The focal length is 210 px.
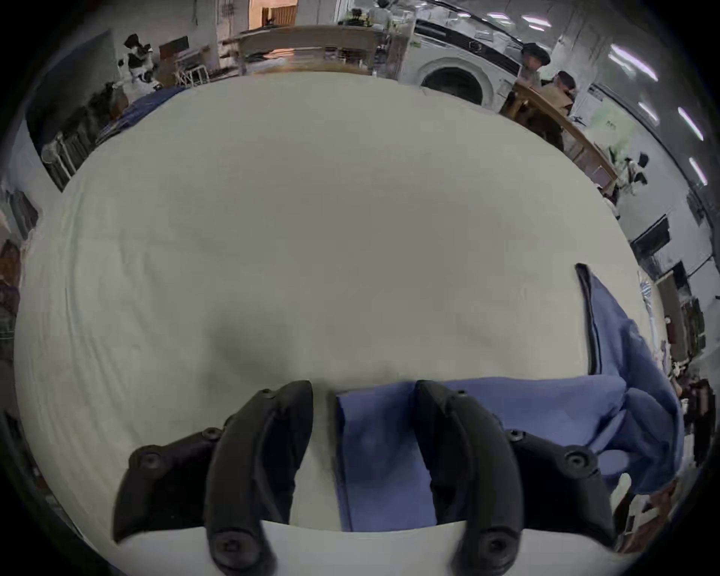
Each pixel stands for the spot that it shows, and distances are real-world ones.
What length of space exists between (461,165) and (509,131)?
0.389 metres

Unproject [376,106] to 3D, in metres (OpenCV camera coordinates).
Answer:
(0.026, -0.290, 0.258)

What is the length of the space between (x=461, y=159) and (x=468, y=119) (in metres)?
0.237

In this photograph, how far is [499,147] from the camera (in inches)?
11.02

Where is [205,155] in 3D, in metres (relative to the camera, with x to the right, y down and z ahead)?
(-0.171, -0.147, 0.165)

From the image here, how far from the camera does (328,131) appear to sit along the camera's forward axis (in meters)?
0.202

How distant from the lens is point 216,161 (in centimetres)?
16.3

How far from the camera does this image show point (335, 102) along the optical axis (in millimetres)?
250

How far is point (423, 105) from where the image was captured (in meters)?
0.301

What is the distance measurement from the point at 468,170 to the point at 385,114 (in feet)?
0.494

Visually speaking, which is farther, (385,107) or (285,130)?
(385,107)

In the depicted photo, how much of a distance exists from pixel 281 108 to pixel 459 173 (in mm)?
263

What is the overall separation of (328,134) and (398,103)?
204mm

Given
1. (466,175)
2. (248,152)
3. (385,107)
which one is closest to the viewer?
(248,152)

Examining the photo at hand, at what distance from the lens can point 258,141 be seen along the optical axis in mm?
181

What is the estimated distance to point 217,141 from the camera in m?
0.176

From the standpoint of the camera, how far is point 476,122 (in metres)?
0.325

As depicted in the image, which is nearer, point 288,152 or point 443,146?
point 288,152

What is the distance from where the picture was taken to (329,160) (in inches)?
7.14

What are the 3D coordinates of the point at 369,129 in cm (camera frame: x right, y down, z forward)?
(1.2, -19.6, 21.5)

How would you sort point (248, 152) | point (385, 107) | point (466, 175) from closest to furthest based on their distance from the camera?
point (248, 152) → point (466, 175) → point (385, 107)

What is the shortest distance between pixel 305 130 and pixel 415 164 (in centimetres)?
13.2

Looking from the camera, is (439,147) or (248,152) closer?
(248,152)
